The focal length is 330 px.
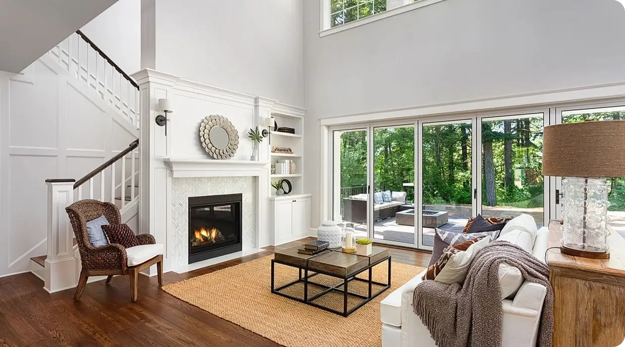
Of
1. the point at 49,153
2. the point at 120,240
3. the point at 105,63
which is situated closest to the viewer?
the point at 120,240

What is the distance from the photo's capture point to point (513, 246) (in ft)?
6.41

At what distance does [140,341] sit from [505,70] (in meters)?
5.18

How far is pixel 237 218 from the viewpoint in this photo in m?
5.28

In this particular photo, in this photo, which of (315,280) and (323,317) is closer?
(323,317)

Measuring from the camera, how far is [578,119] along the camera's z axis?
4215 millimetres

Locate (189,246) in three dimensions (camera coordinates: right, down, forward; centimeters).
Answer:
(-169, 100, 460)

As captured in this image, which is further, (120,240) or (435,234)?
(120,240)

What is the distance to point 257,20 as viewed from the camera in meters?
5.71

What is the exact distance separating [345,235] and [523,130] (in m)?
3.01

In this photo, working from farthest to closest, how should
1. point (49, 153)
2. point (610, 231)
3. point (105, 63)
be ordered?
1. point (105, 63)
2. point (49, 153)
3. point (610, 231)

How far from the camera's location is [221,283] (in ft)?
12.5

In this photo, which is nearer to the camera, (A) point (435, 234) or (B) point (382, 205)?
(A) point (435, 234)

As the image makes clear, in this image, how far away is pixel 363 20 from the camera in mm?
5852

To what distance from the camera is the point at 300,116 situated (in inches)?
256

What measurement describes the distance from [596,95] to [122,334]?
5.48 m

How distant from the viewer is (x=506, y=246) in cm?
196

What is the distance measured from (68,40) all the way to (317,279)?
194 inches

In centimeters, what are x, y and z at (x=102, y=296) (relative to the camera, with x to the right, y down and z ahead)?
(-212, 125, 338)

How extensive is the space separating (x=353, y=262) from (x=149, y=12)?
3.97 meters

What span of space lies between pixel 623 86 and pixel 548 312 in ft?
11.9

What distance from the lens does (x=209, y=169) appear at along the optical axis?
4.62m

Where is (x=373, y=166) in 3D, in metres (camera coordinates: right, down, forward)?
(1.07, -0.12, 5.90)
